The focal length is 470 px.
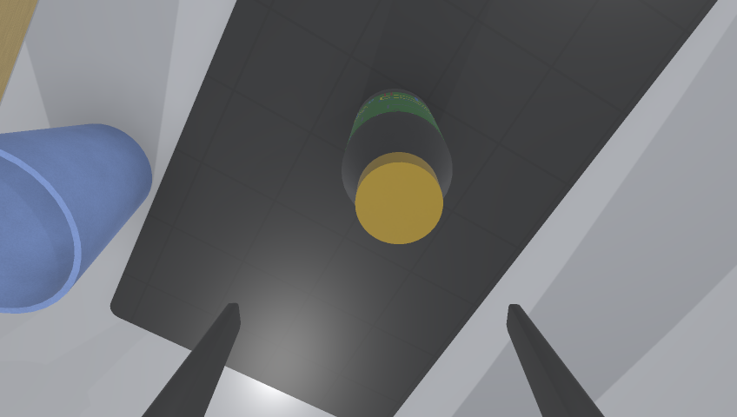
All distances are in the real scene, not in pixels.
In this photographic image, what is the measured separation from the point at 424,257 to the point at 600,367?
6.10 inches

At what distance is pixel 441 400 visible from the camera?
34.9cm

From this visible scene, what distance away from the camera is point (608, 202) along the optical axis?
0.29 meters

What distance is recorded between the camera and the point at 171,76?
0.883ft

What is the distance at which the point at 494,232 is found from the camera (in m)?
0.30

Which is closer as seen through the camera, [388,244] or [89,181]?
[89,181]

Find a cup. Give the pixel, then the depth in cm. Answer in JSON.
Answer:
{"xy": [88, 195], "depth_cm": 21.4}

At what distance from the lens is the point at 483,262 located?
0.997 ft

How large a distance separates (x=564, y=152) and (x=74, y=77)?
0.29 metres

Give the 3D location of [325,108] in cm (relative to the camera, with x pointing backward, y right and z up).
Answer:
(-27.1, -2.5, 5.8)

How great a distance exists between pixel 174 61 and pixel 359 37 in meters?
0.11

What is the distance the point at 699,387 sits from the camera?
0.34m

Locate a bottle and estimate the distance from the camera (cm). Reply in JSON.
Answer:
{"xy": [396, 167], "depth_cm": 15.5}

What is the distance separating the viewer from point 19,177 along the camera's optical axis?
25.9cm

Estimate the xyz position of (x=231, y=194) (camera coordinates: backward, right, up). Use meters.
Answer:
(-0.292, -0.085, 0.009)

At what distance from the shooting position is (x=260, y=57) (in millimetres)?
262

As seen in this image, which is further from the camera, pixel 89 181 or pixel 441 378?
pixel 441 378

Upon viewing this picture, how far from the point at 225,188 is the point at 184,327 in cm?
11.3

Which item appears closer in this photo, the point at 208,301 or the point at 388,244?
the point at 388,244
